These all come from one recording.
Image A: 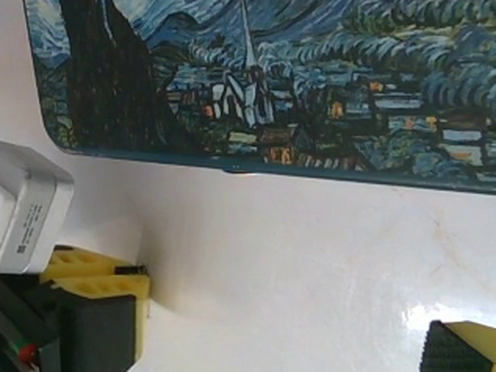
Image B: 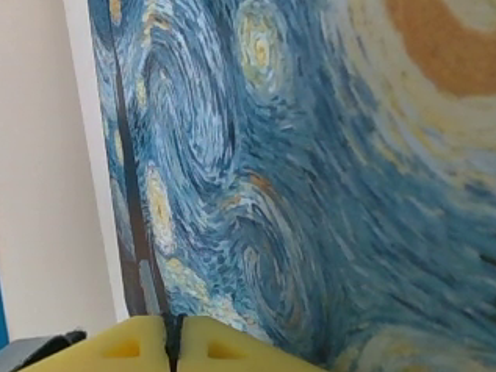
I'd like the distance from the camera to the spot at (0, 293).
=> Roughly 75.1 centimeters
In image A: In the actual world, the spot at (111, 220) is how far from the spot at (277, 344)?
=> Roughly 11.6 centimeters
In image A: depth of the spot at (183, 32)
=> Roughly 14.7 centimeters
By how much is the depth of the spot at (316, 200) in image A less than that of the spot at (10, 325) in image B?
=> 52.5 centimeters
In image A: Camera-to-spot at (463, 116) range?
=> Roughly 10.7 centimeters
